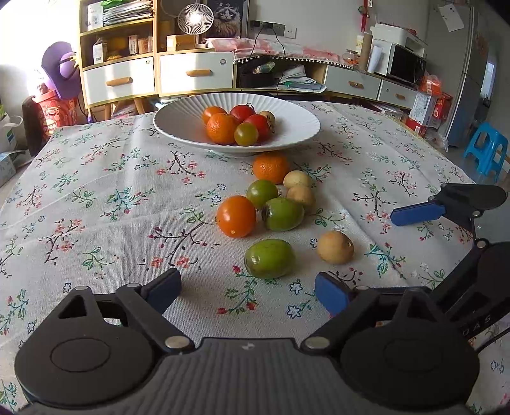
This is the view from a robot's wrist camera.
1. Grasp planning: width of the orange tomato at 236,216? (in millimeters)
about 31 millimeters
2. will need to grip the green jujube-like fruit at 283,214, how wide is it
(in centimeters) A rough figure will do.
about 4 centimeters
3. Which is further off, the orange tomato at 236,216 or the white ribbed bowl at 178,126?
the white ribbed bowl
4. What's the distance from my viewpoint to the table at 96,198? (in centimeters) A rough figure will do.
about 21 centimeters
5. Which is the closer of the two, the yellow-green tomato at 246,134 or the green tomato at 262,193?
the green tomato
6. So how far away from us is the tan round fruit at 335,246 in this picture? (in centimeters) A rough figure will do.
about 16 centimeters
